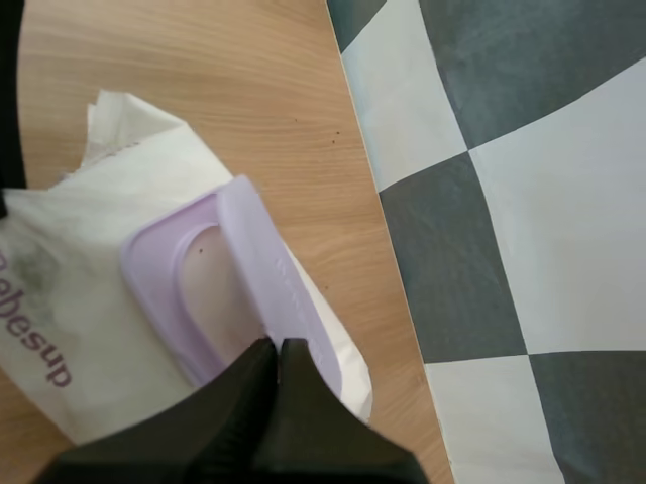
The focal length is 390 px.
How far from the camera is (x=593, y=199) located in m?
0.23

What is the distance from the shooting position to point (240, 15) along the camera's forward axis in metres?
0.33

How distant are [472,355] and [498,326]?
3.2cm

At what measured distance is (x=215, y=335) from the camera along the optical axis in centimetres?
13.7

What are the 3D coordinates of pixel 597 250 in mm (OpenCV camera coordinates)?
(160, 3, 228)

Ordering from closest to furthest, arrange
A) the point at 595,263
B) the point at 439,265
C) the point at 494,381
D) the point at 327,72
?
the point at 595,263 → the point at 494,381 → the point at 439,265 → the point at 327,72

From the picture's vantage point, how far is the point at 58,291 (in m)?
0.13

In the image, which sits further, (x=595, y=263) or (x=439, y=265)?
(x=439, y=265)

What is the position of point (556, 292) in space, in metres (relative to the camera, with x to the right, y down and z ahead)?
(0.149, 0.030, 0.250)

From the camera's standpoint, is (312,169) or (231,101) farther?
(312,169)

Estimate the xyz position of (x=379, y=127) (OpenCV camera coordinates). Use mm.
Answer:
(48, -107, 354)

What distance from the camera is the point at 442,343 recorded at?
0.32 meters

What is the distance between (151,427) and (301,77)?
0.34 metres

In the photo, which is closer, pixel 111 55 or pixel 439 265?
pixel 111 55

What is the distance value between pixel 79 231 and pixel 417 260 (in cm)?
26.0

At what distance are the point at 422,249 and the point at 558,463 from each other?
17.4 centimetres

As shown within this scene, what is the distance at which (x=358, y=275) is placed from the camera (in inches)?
12.64

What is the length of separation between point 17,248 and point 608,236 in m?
0.28

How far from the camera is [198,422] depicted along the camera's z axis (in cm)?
6.4

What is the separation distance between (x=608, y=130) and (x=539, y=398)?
176 millimetres

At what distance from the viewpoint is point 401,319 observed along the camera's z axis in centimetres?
33.3

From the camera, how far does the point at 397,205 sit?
0.34 metres

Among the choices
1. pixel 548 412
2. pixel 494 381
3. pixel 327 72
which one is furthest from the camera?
pixel 327 72
